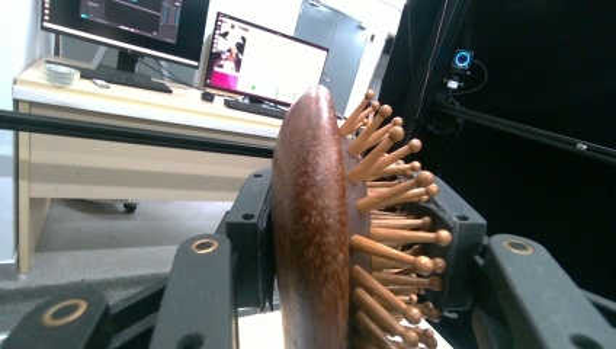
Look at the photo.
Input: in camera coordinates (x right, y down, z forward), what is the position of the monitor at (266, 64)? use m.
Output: -0.219, -0.571, 1.634
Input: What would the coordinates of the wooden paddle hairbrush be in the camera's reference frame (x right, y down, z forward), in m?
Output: 0.006, 0.026, 0.070
